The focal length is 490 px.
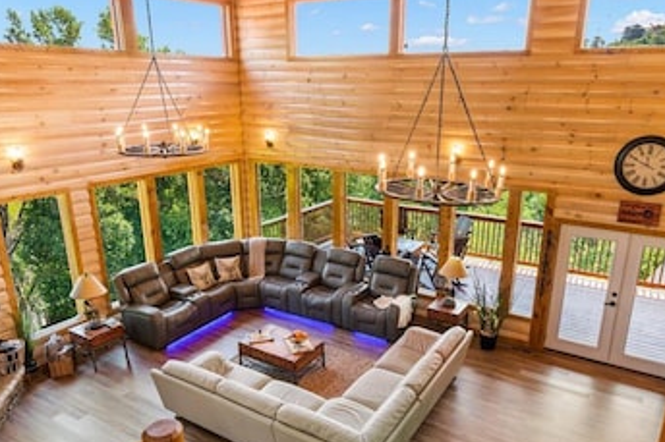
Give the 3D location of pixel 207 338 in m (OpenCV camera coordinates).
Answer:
(-1.85, 1.81, 7.45)

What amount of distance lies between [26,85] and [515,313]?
7243mm

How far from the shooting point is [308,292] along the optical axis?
7.90 meters

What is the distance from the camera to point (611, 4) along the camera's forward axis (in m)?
5.77

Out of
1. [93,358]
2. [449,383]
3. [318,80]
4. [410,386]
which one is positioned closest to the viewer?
[410,386]

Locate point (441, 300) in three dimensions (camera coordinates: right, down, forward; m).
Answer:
(1.68, 1.22, 7.29)

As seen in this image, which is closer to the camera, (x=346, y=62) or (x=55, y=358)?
(x=55, y=358)

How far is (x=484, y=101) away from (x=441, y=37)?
112cm

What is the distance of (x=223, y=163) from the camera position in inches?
361

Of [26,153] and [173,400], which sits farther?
[26,153]

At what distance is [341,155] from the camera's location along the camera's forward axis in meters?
8.16

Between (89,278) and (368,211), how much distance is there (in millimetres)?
4943

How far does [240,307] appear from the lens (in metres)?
8.30

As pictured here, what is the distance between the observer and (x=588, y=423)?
207 inches

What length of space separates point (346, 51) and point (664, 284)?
597 cm

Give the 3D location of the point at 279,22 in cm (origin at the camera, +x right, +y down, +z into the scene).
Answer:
(-83, -325, 840)

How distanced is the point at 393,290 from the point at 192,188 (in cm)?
405

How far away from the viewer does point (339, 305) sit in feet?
24.6

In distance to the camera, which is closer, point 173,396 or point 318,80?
point 173,396

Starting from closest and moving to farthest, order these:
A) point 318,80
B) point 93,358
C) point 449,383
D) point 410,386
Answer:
point 410,386 → point 449,383 → point 93,358 → point 318,80

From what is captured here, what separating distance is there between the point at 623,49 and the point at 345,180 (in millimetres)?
4428

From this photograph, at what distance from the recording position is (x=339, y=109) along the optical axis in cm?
803

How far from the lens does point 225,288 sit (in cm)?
803
